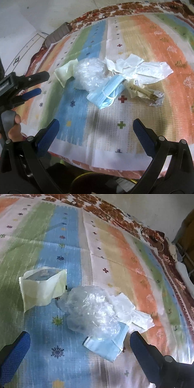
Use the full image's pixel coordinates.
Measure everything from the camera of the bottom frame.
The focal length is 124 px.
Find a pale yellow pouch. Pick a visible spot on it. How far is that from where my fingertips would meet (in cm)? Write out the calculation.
Where the fingertips would meet: pixel (79, 331), depth ≈ 13.1 cm
Pale yellow pouch: pixel (43, 290), depth ≈ 19.1 cm
Forward = object depth - fingertip depth = 19.1 - 13.1 = 6.0 cm
Right of the fingertips ≈ -5.8 cm
Down from the fingertips ≈ -4.9 cm
Distance = √(forward² + right² + down²) = √(6.0² + (-5.8)² + (-4.9)²) = 9.7 cm
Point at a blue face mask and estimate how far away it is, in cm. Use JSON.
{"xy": [105, 345], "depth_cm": 21.8}
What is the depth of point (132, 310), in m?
0.31
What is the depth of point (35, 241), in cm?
31.7
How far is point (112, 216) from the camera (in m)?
0.74
